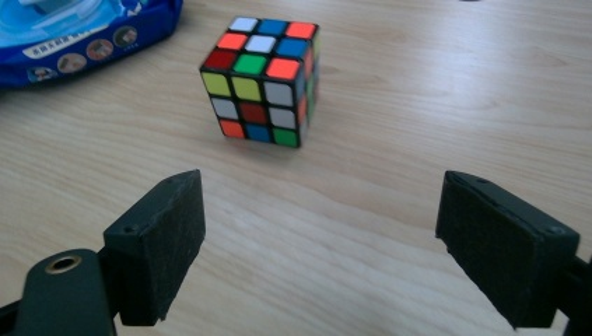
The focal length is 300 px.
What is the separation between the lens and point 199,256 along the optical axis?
0.164m

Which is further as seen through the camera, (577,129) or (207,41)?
(207,41)

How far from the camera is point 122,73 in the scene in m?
0.262

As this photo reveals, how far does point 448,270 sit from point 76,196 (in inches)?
8.79

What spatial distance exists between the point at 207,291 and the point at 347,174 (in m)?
0.103

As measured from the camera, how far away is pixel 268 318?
145mm

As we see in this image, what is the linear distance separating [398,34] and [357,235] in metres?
0.195

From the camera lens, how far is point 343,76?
0.791 feet

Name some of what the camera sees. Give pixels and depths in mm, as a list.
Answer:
- scrambled colour cube (262, 80): 164 mm

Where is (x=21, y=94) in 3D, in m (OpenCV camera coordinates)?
(-0.232, -0.062, 0.255)

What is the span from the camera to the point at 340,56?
25.6 centimetres

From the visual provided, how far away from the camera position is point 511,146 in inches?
7.59

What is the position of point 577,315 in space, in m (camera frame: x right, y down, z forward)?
(0.056, 0.029, 0.060)

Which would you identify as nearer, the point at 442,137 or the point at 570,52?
the point at 442,137

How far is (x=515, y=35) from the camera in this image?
0.842ft

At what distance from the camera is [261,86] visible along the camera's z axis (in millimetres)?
168

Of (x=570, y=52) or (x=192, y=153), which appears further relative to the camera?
(x=570, y=52)

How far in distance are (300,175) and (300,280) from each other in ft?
0.209
